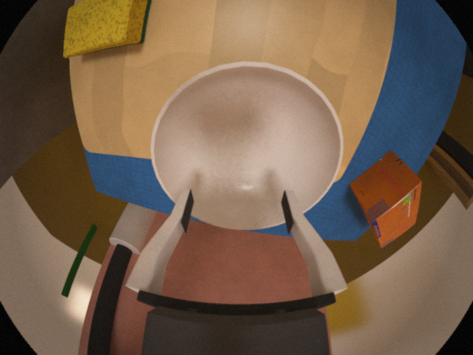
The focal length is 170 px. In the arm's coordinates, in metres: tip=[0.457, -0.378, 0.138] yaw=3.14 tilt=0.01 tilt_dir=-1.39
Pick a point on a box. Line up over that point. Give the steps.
Box: pixel (388, 197)
Where the gripper would land: (238, 153)
Gap right in the picture ~ 0.185 m
Gap up in the picture ~ -0.021 m
Picture right, in the arm's axes = (cos(yaw), sin(yaw)) = (cos(3.14), sin(3.14)) = (-1.000, 0.002)
Picture up, in the arm's axes = (-sin(yaw), cos(yaw)) = (-0.002, -1.000)
Move = gap right * picture right + gap up * picture up = 0.185 * (-1.000, 0.002) + (-0.021) * (-0.002, -1.000) = (-0.185, 0.021) m
New position = tip + move = (0.457, -0.378) + (-0.185, 0.021) = (0.272, -0.357) m
Length of the move = sqrt((-0.185)**2 + 0.021**2) = 0.186 m
Lined up before the move (within 0.02 m)? 0.186 >= 0.02, so no
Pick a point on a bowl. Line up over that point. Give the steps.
Bowl: pixel (247, 144)
Where the gripper would land: (238, 153)
Gap right in the picture ~ 0.009 m
Gap up in the picture ~ 0.011 m
Picture right, in the arm's axes = (cos(yaw), sin(yaw)) = (cos(3.14), sin(3.14)) = (-1.000, 0.002)
Picture up, in the arm's axes = (-sin(yaw), cos(yaw)) = (-0.002, -1.000)
Move = gap right * picture right + gap up * picture up = 0.009 * (-1.000, 0.002) + 0.011 * (-0.002, -1.000) = (-0.009, -0.011) m
New position = tip + move = (0.457, -0.378) + (-0.009, -0.011) = (0.448, -0.389) m
Length of the move = sqrt((-0.009)**2 + (-0.011)**2) = 0.014 m
Lined up before the move (within 0.02 m)? 0.014 < 0.02, so yes
